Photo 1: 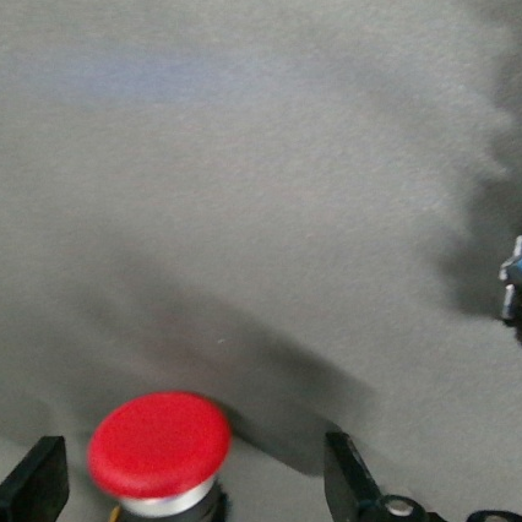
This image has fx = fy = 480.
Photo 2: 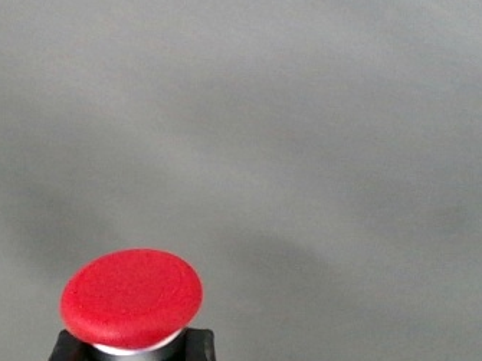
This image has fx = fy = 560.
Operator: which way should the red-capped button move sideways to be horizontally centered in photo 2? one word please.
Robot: Right
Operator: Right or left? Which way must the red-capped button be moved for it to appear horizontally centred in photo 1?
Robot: Right
